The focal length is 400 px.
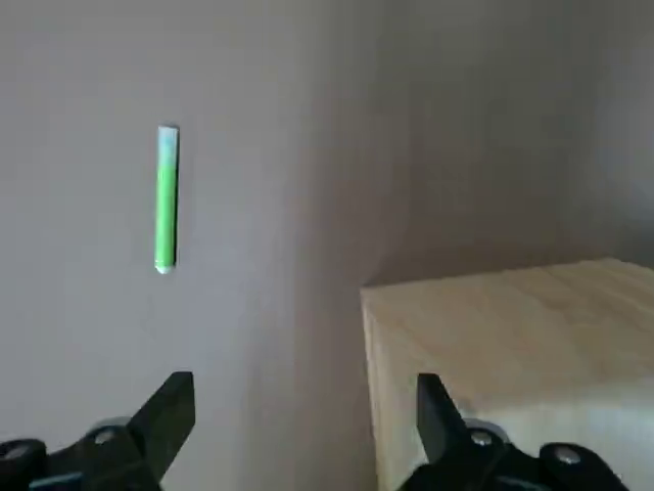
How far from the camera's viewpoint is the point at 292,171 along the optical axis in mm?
364

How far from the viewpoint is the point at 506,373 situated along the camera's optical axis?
22.7 cm

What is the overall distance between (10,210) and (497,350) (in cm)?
42.6

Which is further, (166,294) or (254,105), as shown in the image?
(166,294)

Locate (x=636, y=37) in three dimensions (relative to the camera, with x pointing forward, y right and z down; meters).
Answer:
(0.354, 0.275, -0.192)

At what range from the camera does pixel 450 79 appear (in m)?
0.354

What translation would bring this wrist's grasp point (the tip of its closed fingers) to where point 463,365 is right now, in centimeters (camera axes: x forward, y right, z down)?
(8.4, 9.0, 1.9)

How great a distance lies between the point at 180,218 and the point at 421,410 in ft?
0.994

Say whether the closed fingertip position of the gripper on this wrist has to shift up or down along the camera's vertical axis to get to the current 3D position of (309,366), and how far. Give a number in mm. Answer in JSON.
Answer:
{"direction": "down", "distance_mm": 67}

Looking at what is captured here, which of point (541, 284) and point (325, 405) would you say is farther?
point (325, 405)

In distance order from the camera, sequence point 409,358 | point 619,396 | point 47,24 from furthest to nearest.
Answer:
point 47,24
point 409,358
point 619,396

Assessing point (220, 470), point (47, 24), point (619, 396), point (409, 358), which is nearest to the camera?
point (619, 396)

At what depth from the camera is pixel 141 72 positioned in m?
0.342

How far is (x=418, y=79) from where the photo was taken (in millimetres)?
353

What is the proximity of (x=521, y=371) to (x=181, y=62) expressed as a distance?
35.3 centimetres

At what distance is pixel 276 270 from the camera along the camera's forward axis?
38.2 centimetres

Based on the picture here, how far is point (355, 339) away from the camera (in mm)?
400

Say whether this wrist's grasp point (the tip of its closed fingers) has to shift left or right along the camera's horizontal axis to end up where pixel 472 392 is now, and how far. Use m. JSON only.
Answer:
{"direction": "right", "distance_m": 0.086}

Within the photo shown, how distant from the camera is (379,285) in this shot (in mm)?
390

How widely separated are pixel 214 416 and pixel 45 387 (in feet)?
0.560

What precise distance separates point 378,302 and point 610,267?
0.236 m

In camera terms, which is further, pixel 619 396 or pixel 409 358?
pixel 409 358

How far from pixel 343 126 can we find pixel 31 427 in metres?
0.436

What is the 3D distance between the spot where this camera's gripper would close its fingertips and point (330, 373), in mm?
261

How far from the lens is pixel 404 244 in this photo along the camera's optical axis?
1.254ft

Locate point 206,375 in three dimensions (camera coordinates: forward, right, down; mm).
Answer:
(401, -123, 126)

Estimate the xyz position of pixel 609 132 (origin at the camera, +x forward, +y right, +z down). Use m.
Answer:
(0.369, 0.264, -0.112)
